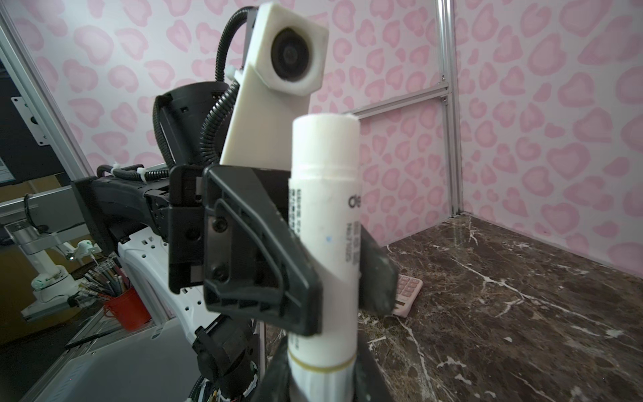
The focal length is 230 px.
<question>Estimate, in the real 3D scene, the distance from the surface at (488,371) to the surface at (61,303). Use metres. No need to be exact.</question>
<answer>Just about 1.39 m.</answer>
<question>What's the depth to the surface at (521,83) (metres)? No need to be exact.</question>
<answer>That's 0.54 m.</answer>
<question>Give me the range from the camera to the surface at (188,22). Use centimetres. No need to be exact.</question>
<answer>The surface at (188,22) sits about 54 cm away.</answer>
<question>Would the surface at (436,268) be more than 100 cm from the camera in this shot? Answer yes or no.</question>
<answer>no</answer>
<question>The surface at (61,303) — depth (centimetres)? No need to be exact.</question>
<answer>It's roughly 88 cm from the lens.</answer>
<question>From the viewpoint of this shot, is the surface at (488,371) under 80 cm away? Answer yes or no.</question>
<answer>yes</answer>
